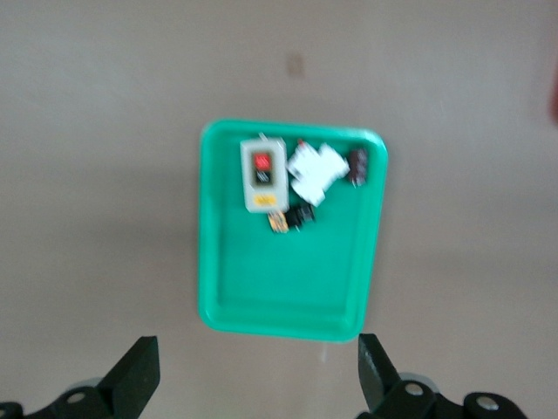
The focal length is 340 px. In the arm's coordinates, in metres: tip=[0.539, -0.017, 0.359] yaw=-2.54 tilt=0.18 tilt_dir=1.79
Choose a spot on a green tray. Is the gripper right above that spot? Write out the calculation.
Green tray: pixel (293, 284)
Spot straight below the gripper: (290, 195)
Offset right in the picture ≈ 0.003 m
Offset up in the picture ≈ -0.149 m
Picture right, in the arm's axes = (cos(yaw), sin(yaw)) = (cos(-2.54), sin(-2.54)) = (-0.824, -0.566)
Picture up, in the arm's axes = (-sin(yaw), cos(yaw)) = (0.566, -0.824)
Move = offset right × picture right + offset up × picture up = 0.003 × (-0.824, -0.566) + (-0.149) × (0.566, -0.824) = (-0.087, 0.121) m
New position = tip + move = (0.539, -0.017) + (-0.087, 0.121) = (0.452, 0.104) m
Distance to move = √((-0.087)² + 0.121²) = 0.149 m
Lined up (within 0.02 m)? 0.149 ≥ 0.02, so no
